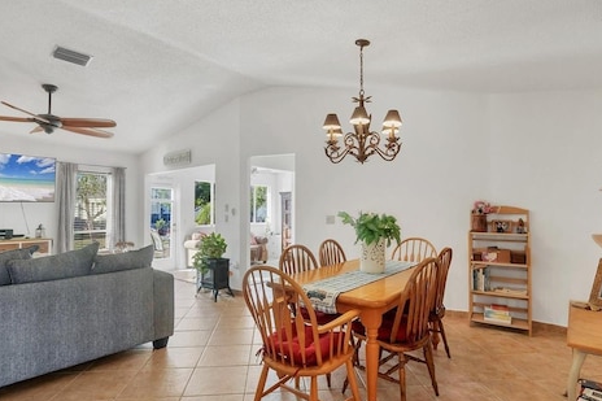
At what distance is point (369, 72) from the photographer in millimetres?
3835

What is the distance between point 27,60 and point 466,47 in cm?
432

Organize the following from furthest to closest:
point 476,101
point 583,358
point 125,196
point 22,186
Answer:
1. point 125,196
2. point 22,186
3. point 476,101
4. point 583,358

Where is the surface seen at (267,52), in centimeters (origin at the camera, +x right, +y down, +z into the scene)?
(-32, -145, 370)

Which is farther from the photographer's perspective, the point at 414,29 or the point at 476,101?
the point at 476,101

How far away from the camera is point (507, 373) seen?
2.86 m

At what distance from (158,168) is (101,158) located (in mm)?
1159

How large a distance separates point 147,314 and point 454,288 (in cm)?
327

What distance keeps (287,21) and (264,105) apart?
8.34ft

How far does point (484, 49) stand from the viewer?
295 cm

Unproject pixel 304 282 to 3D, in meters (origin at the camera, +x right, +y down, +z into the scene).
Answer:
(0.02, 0.59, 2.68)

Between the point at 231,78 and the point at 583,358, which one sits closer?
the point at 583,358

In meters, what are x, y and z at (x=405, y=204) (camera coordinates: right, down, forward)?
(1.26, 0.05, 4.50)

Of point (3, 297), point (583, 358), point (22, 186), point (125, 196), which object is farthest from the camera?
point (125, 196)

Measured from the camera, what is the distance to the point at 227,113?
5803 mm

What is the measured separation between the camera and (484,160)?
414cm

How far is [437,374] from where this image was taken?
2859mm

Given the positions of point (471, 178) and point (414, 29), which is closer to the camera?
point (414, 29)

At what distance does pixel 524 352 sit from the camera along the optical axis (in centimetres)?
328

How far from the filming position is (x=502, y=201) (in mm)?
4035

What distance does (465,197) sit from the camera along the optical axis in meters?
4.23

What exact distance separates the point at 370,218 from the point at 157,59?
3.05 meters

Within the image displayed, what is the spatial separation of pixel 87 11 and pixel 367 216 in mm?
2889
